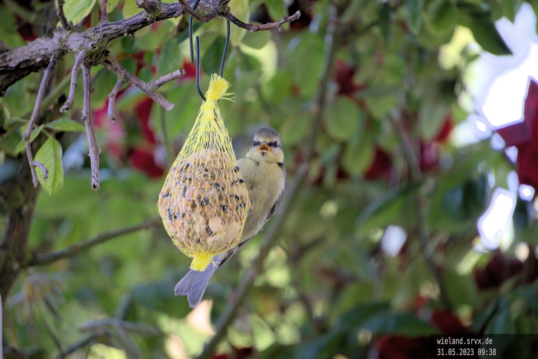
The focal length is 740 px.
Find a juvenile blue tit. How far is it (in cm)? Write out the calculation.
Pixel: (262, 198)
Edge pixels: (192, 306), (280, 138)
Size in the image = √((280 - 192)² + (306 - 138)²) = 190 px
True size ≈ 12.4 cm
Distance from the camera = focal length × true size / size in the image = 740 × 12.4 / 190 = 48.3 cm
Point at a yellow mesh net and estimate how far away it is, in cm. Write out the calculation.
Pixel: (205, 186)
Edge pixels: (198, 269), (213, 75)
Size in the image = √((213 - 198)² + (269 - 75)²) = 195 px
True size ≈ 11.0 cm
Distance from the camera = focal length × true size / size in the image = 740 × 11.0 / 195 = 41.7 cm
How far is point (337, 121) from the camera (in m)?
0.633
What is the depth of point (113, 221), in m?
0.635
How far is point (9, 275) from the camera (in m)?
0.486
